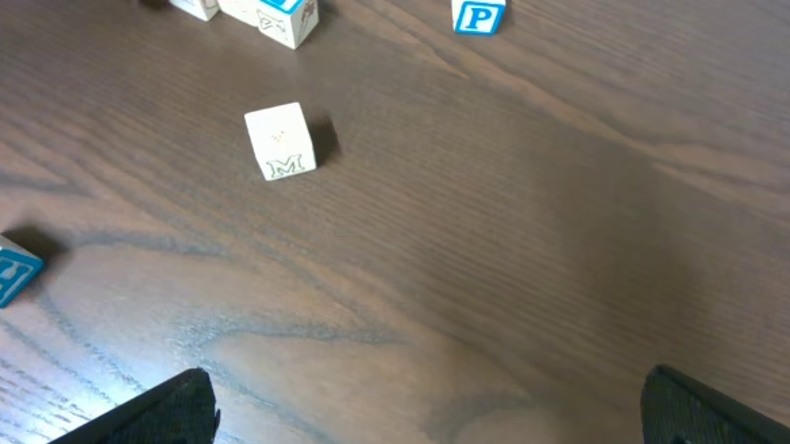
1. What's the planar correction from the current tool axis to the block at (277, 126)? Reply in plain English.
In the gripper's own frame, pointing the fingers straight at the block at (277, 126) calls for a shift of 8.0 centimeters left and 2.9 centimeters up.
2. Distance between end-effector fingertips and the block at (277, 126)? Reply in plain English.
My estimate: 19.1 centimeters.
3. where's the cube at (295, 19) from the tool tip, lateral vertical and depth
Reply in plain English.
Should be 7.9 centimeters left, 8.4 centimeters up and 22.8 centimeters forward.
